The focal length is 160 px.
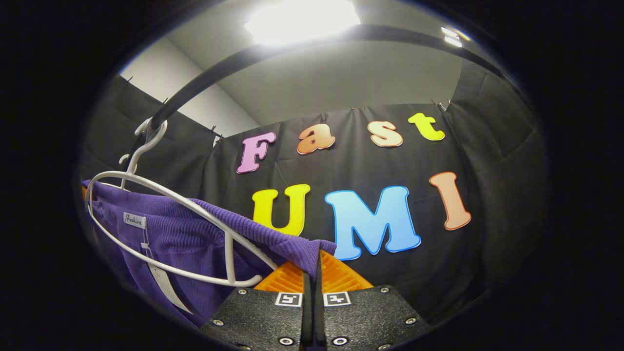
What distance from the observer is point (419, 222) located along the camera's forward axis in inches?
18.03

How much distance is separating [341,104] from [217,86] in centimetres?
199.4

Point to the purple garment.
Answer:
(166, 239)

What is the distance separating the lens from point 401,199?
0.526 m

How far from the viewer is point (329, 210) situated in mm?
594

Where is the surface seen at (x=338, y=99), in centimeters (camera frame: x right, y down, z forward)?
(36.5, -132.8, 201.3)

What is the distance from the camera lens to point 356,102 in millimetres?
2047

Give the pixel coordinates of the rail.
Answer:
[195, 83]

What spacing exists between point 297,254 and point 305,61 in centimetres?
213.0

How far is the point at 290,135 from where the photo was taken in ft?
3.077

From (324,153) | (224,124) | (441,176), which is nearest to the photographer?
(441,176)

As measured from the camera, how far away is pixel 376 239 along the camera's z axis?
0.471 m

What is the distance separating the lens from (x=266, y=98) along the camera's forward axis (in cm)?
201.9

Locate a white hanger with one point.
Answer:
[161,195]

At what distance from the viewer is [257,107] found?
2.215 meters

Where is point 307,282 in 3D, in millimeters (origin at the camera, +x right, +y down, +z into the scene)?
(-4, 79, 84)

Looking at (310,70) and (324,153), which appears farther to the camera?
(310,70)

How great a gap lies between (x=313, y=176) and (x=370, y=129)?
440 mm

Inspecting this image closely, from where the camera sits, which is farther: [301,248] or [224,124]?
[224,124]

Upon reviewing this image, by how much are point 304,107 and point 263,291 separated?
252.0 centimetres
